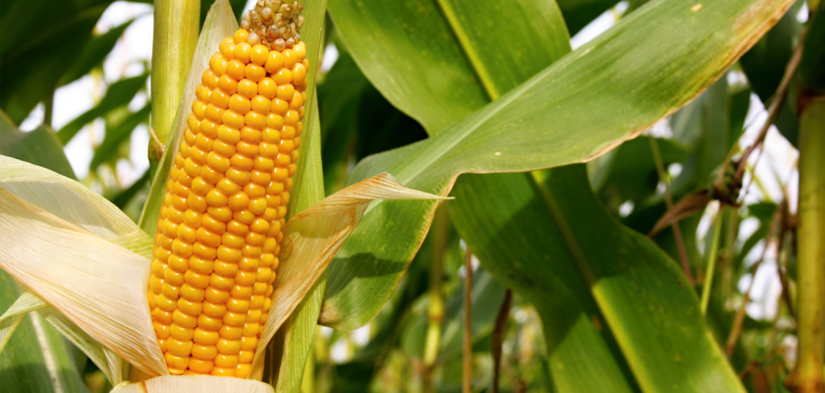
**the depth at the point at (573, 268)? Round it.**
about 40 cm

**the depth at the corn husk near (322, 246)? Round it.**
about 30 cm

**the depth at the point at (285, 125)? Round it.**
about 28 cm

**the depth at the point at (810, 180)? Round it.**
about 37 cm

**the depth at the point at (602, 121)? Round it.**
about 32 cm

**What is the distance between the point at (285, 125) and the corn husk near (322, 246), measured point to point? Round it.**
about 5 cm

